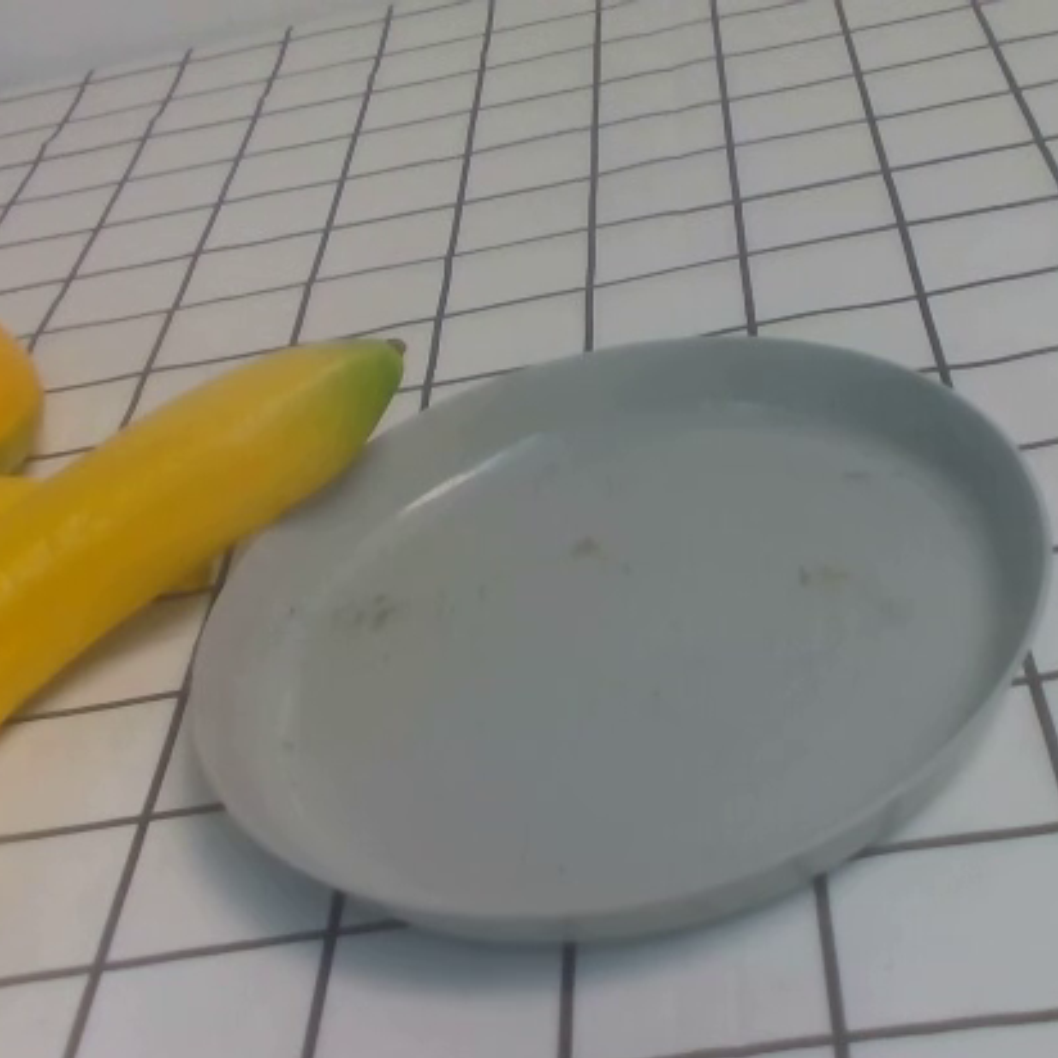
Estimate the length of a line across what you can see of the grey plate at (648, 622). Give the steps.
Physical size ≈ 17.8 cm
Edge pixels: (196, 741), (1047, 545)
Apparent size = √((1047 − 196)² + (741 − 545)²) = 873 px
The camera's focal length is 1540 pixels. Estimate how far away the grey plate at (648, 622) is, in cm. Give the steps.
Depth = focal length × physical size ÷ apparent size = 1540 × 17.8 ÷ 873 = 31.4 cm
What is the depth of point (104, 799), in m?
0.34
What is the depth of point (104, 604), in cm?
35.7
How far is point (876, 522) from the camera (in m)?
0.35
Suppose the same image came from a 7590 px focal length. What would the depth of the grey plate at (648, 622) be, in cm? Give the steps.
Depth = focal length × physical size ÷ apparent size = 7590 × 17.8 ÷ 873 = 154.8 cm
